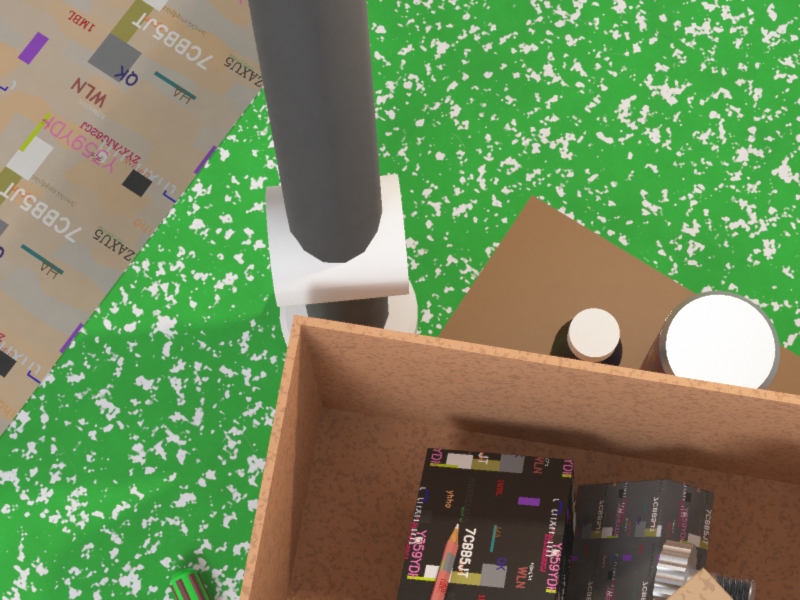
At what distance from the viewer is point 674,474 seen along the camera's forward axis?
112.4 centimetres

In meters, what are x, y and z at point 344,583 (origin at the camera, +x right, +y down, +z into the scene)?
(-0.036, 0.185, 1.107)

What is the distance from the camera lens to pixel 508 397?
1017mm

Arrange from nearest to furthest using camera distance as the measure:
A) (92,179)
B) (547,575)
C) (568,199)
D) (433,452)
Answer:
(547,575), (433,452), (568,199), (92,179)

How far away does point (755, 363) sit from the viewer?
1.034 metres

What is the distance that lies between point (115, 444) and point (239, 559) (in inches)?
4.51

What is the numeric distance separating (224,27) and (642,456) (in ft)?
3.187

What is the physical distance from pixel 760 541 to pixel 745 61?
1.119 feet

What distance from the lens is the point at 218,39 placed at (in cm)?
191.8

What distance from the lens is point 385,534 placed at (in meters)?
1.115

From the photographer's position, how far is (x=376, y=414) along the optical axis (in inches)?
44.56

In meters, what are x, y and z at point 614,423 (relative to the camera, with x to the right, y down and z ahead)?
(0.131, 0.075, 1.036)

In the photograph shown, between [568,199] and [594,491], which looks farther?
[568,199]

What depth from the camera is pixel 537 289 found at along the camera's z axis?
116.2 centimetres

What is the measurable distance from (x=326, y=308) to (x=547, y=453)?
20.1 cm

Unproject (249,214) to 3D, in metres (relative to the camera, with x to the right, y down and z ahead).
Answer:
(-0.104, -0.059, 1.180)

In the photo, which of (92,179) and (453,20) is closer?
(453,20)

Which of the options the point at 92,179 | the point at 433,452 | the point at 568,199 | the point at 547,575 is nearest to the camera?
the point at 547,575

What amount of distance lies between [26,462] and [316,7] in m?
0.511

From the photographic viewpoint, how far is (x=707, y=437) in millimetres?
1030

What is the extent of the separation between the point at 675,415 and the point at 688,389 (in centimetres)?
6.7

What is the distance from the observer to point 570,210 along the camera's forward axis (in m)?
1.178

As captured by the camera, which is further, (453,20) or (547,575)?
(453,20)
